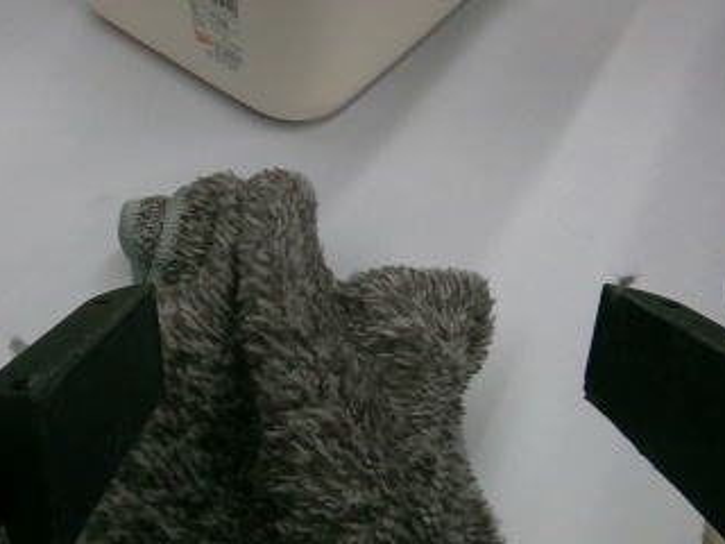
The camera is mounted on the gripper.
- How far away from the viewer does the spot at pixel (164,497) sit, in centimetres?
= 11.0
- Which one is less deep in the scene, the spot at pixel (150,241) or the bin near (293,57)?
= spot at pixel (150,241)
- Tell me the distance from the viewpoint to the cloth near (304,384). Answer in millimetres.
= 101
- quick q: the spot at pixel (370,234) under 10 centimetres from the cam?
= no
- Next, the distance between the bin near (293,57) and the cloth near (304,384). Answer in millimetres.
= 148
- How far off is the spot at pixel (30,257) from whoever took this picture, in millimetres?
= 182
